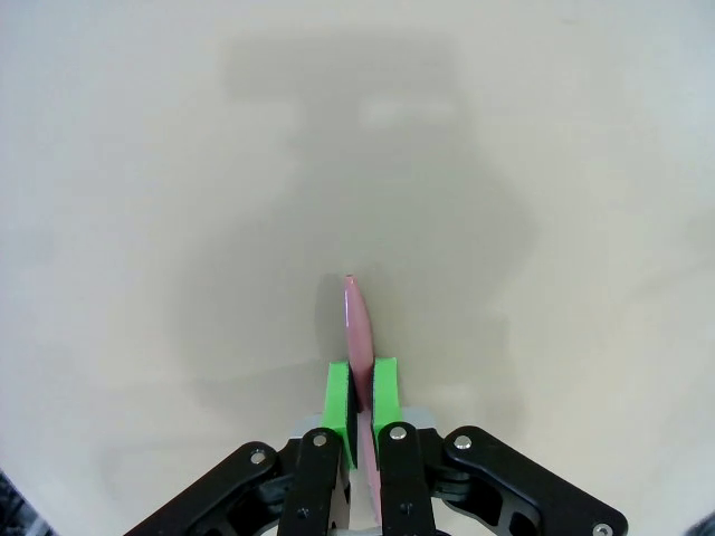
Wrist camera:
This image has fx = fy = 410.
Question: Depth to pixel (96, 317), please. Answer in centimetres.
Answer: 15.6 centimetres

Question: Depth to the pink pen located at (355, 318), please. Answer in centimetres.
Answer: 14.6 centimetres

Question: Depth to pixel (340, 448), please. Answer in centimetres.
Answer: 10.0 centimetres

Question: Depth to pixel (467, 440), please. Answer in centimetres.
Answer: 10.0 centimetres

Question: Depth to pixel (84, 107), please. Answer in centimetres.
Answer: 12.6 centimetres

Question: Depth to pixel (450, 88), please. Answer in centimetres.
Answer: 12.7 centimetres

